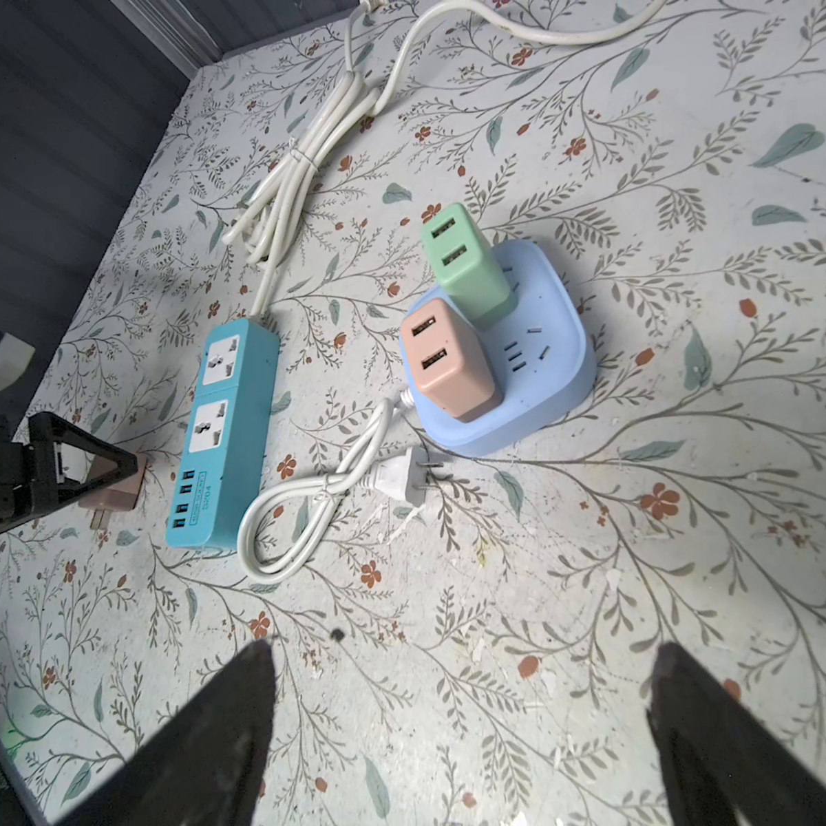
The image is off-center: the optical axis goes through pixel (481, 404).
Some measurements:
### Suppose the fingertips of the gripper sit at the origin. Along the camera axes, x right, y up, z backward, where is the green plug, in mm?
(3, 108, -117)

